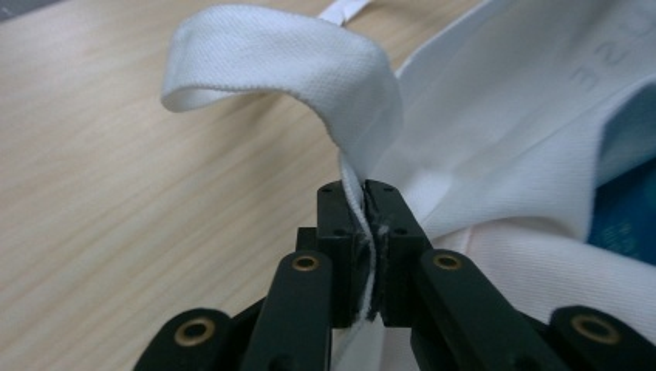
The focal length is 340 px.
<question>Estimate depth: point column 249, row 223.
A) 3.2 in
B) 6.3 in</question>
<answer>B</answer>
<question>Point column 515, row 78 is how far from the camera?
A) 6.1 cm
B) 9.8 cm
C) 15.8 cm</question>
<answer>C</answer>
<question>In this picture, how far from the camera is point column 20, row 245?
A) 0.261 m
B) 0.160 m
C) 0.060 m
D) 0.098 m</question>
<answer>B</answer>
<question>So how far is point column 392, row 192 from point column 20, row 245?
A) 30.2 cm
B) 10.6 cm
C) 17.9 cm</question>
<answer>C</answer>
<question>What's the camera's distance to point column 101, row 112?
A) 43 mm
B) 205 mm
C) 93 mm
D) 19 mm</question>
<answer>B</answer>
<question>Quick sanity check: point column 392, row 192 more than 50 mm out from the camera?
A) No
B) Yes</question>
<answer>B</answer>
